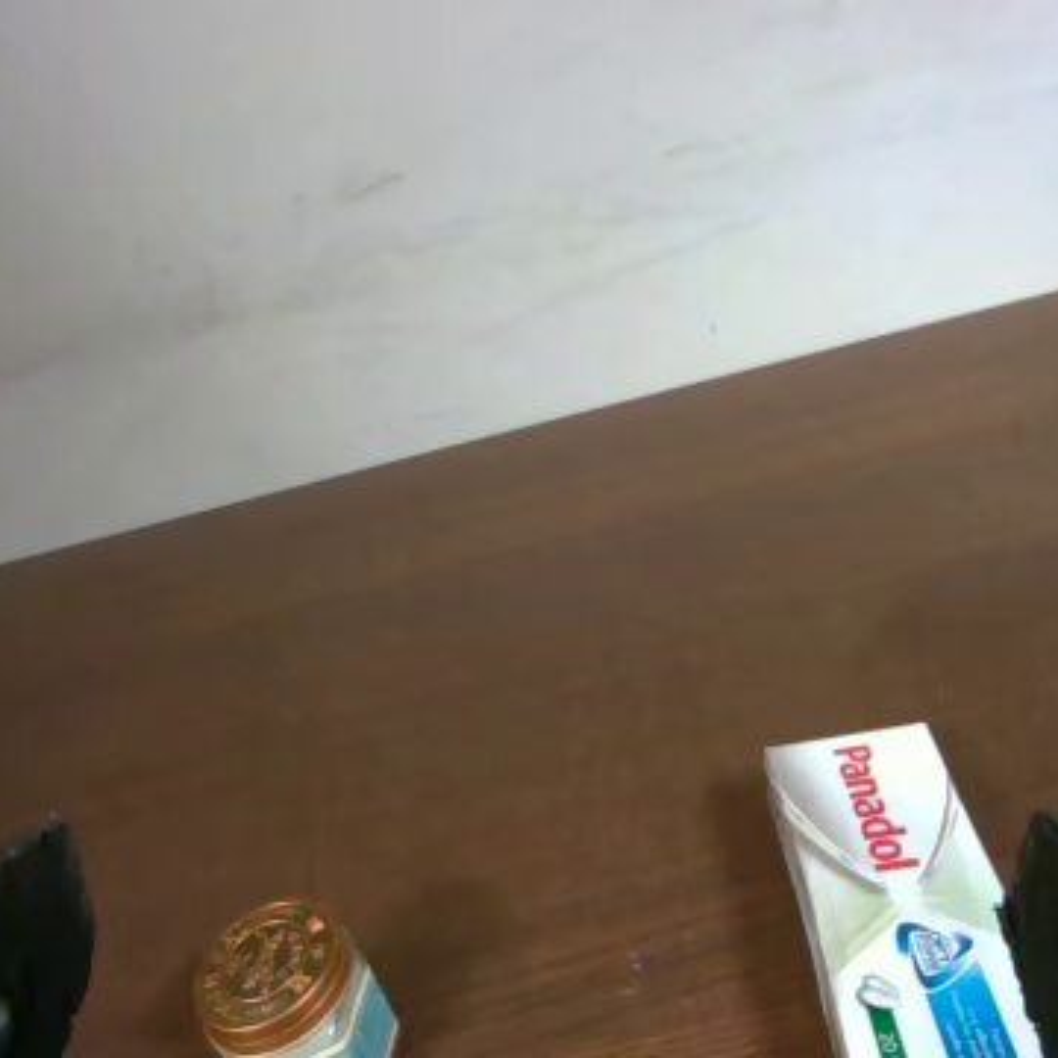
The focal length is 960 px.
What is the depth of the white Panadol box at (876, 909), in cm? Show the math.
Real size ≈ 5.2 cm
Edges: (802, 929), (998, 877)
Size in the image = √((998 - 802)² + (929 - 877)²) = 203 px
Depth = focal length · real size / size in the image = 960 · 5.2 / 203 = 24.6 cm
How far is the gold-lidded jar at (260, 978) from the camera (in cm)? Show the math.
Real size ≈ 4.5 cm
Edges: (195, 978), (374, 978)
Size in the image = 374 - 195 = 179 px
Depth = focal length · real size / size in the image = 960 · 4.5 / 179 = 24.1 cm
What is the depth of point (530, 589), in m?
0.466
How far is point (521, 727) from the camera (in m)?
0.379
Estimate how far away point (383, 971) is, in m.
0.295
